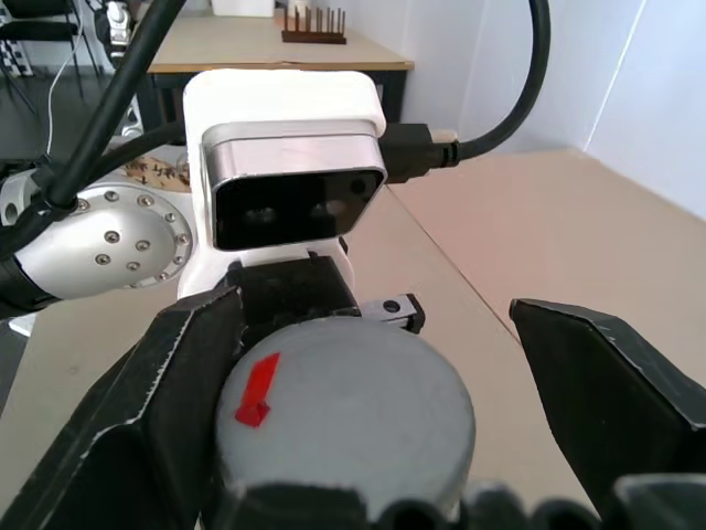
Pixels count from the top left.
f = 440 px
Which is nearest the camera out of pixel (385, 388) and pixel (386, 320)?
Pixel (385, 388)
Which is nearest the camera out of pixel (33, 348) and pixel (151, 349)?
Pixel (151, 349)
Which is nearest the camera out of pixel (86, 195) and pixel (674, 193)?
Pixel (86, 195)
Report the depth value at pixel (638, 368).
~6.4 cm
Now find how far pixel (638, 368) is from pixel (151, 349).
~7.4 cm
